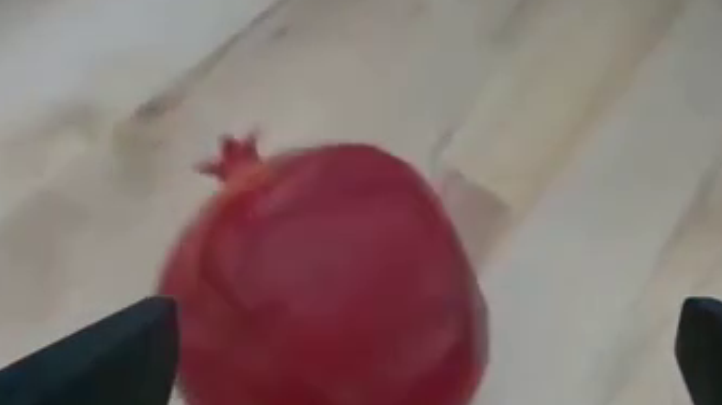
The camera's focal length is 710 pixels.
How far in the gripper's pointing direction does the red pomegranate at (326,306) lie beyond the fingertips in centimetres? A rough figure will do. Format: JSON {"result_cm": 5}
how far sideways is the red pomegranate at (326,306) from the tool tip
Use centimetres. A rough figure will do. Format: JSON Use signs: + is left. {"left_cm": 2}
